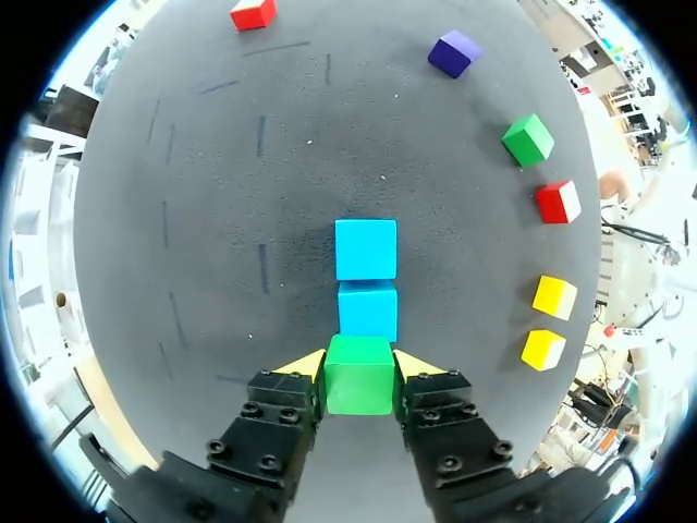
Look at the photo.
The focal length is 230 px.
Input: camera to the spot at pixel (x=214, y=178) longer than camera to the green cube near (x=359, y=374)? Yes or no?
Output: yes
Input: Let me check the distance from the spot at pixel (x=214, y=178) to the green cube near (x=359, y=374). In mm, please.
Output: The distance is about 150 millimetres.
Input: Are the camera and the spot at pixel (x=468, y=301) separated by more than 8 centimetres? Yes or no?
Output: yes
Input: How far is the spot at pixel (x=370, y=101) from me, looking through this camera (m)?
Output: Depth: 0.129 metres.
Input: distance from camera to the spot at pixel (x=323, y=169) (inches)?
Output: Maybe 5.2 inches.
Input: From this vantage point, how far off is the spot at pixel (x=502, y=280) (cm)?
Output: The camera is 15.5 centimetres from the spot at pixel (x=502, y=280).
